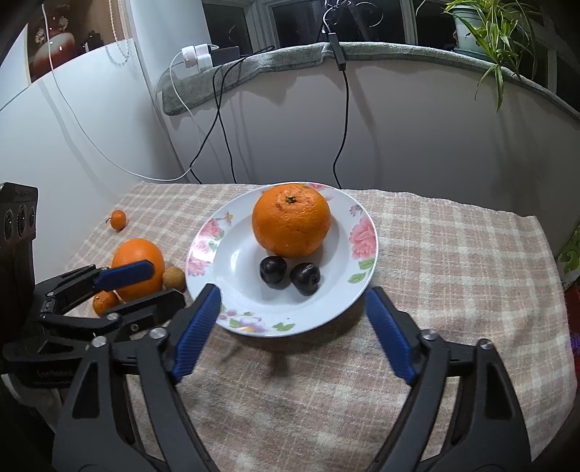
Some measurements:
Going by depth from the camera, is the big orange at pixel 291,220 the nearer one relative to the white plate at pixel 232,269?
yes
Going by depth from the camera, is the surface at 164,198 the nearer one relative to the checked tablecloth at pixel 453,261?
no
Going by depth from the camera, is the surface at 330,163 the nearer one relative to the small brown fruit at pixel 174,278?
no
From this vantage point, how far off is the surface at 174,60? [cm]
43.8 centimeters
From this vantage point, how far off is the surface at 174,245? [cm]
27.0 centimeters
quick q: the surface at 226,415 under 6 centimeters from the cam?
no
